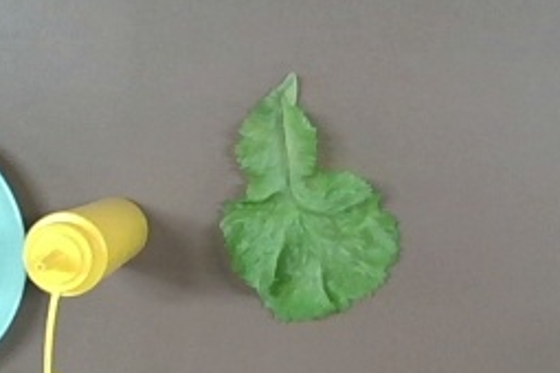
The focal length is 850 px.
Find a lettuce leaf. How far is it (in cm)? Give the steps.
Location: (308, 227)
Opposite edges: (238, 136), (356, 302)
Apparent size = sqrt((356 - 238)^2 + (302 - 136)^2) = 204 px
Physical size: about 14.5 cm
Depth = focal length * physical size / apparent size = 850 * 14.5 / 204 = 60.4 cm
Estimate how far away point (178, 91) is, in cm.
59.8
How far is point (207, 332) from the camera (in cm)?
62.3
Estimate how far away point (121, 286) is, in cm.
62.0
